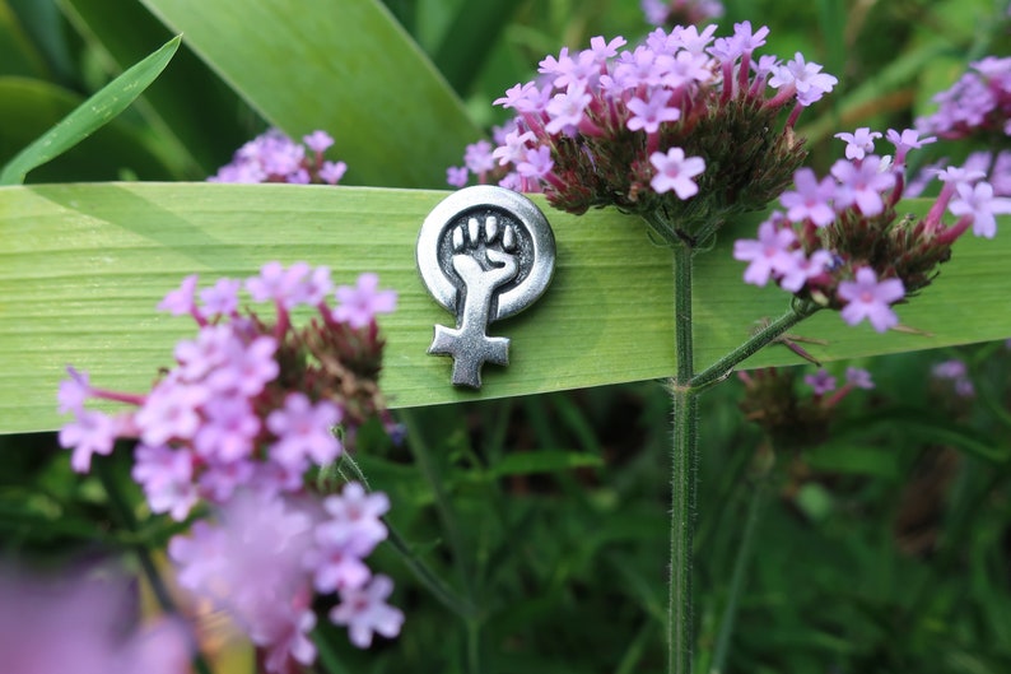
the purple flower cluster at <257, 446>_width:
3.9 centimetres
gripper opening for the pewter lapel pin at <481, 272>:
1.7 centimetres
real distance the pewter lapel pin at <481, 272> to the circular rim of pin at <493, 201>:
1.0 centimetres
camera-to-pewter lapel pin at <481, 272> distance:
17.3 centimetres
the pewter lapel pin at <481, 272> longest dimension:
2.6 centimetres
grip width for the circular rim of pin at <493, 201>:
1.7 centimetres
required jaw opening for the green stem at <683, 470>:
0.3 centimetres
